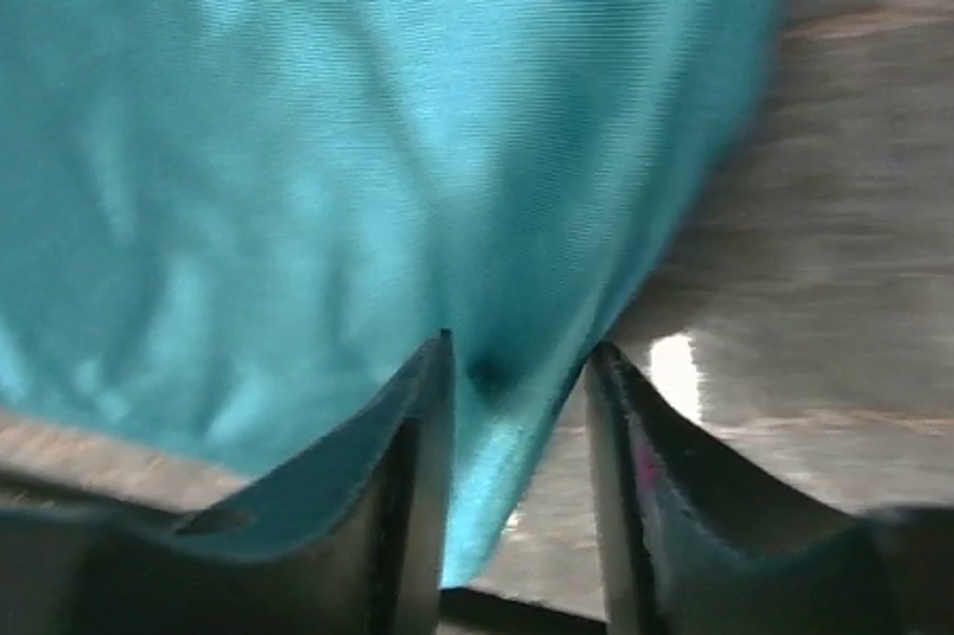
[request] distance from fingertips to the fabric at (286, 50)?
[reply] 6.9 cm.
